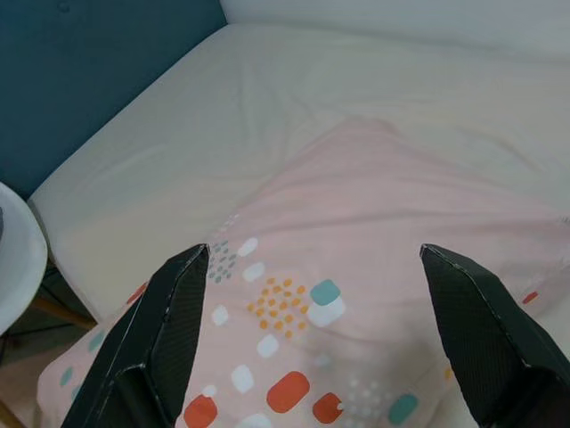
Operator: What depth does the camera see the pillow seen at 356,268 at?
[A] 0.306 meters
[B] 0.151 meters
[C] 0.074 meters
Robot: [A]
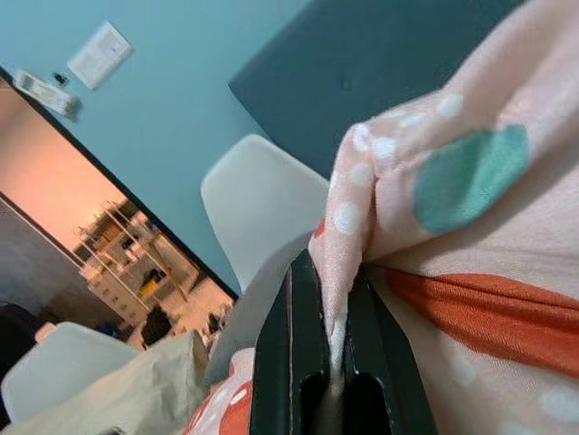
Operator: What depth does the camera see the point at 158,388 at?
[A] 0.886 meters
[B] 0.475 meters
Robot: [A]
